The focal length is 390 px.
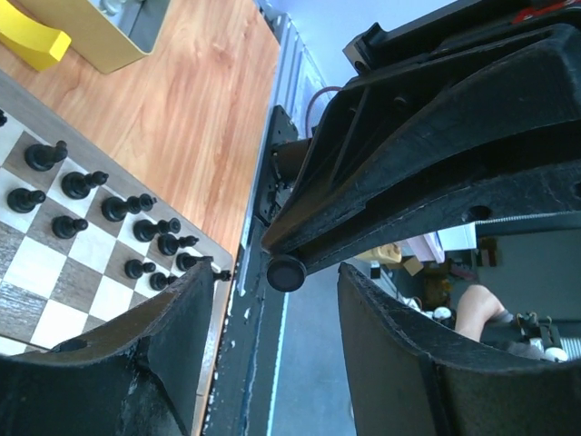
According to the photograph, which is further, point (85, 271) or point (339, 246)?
point (85, 271)

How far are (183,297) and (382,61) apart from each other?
12.7 cm

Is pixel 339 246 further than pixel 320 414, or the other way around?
pixel 320 414

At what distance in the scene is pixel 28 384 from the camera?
0.132 feet

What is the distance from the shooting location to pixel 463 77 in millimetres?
122

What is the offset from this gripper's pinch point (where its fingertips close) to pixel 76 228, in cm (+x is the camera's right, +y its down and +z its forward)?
(-13.8, -1.2, 10.9)

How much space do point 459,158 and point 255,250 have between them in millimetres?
394

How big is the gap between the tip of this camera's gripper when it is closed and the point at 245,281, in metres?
0.346

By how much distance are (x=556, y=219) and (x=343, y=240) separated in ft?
16.139

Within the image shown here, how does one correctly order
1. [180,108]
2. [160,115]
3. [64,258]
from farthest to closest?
[180,108] > [160,115] > [64,258]

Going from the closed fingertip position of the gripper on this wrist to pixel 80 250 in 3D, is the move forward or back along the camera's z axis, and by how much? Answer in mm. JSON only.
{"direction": "forward", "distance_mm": 119}

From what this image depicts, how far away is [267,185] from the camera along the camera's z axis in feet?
1.821

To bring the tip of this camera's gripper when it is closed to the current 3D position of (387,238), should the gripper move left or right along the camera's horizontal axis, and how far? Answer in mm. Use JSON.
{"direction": "right", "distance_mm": 43}

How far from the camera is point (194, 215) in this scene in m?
0.417

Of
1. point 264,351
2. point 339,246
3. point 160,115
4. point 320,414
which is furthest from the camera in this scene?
point 320,414

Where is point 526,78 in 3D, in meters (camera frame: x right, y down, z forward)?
(0.060, -0.035, 0.101)

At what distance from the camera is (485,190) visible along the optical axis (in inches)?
5.22

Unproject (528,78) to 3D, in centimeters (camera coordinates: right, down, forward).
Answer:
(6.0, -3.5, 10.1)

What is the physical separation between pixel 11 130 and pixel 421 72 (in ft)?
0.792

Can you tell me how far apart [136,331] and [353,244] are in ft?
0.312

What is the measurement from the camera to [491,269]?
14.651 feet

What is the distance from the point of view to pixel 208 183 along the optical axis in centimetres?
44.6

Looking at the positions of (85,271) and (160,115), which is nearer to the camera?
(85,271)

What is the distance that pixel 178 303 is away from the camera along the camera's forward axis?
0.096 metres

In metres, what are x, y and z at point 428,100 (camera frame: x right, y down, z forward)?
(0.048, -0.041, 0.139)

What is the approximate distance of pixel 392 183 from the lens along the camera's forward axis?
13.8 cm

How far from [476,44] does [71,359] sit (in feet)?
0.435
